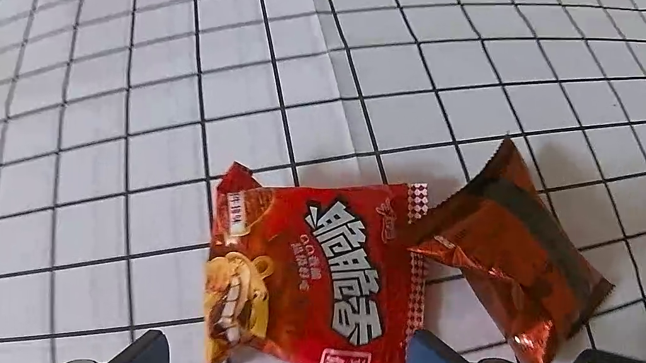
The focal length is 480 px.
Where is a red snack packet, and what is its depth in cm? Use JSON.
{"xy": [312, 278], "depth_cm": 20.0}
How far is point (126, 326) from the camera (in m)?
0.227
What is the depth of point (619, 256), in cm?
22.7
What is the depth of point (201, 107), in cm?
27.4
